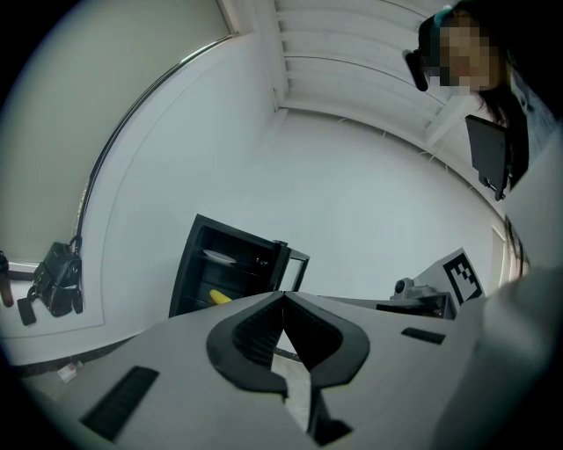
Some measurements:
Prompt: From the viewpoint of this shot, is the corn @ (219,298) under 32 cm away?
a) No b) Yes
Response: a) No

Prompt: From the viewpoint of this shot, is the surface at (235,277) under 40 cm away?
a) Yes b) No
Response: b) No

Prompt: From the viewpoint of this shot, is the surface at (209,257) under 80 cm away?
a) No b) Yes
Response: b) Yes

Prompt: From the viewpoint of this shot, is the surface at (197,287) under 45 cm away?
a) Yes b) No
Response: b) No

Prompt: From the viewpoint of this shot, is the surface at (296,284) under 60 cm away?
a) Yes b) No
Response: b) No

Prompt: From the viewpoint of this shot, is the surface at (286,264) under 100 cm away?
a) No b) Yes
Response: b) Yes

